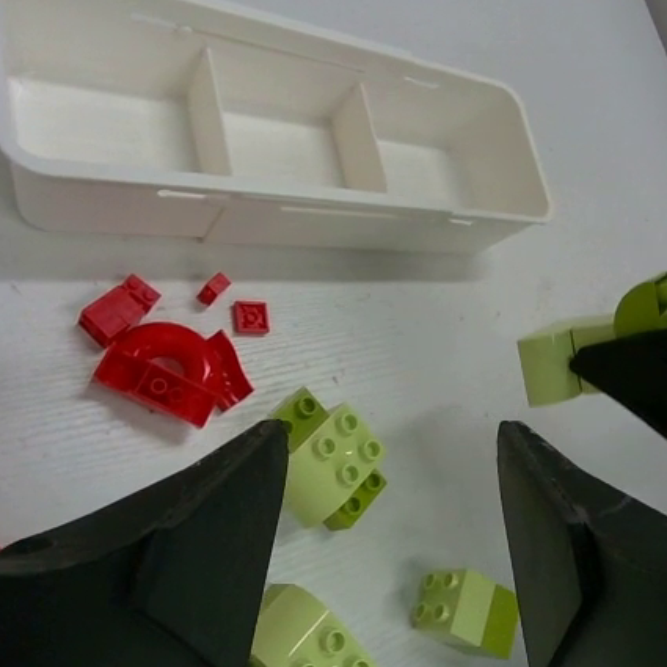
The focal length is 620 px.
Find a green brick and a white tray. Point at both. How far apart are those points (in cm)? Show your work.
Green brick: pixel (346, 518), depth ≈ 28.5 cm
White tray: pixel (160, 110), depth ≈ 30.6 cm
Offset in the image plane ≈ 22.1 cm
Depth offset = 30.6 - 28.5 = 2.1 cm
Distance = √(offset in the image plane² + depth offset²) = √(22.1² + 2.1²) = 22.2 cm
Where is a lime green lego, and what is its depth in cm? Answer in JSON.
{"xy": [306, 655], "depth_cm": 23.7}
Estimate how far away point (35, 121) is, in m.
0.270
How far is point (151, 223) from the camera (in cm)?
27.2
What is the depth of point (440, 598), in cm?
30.2
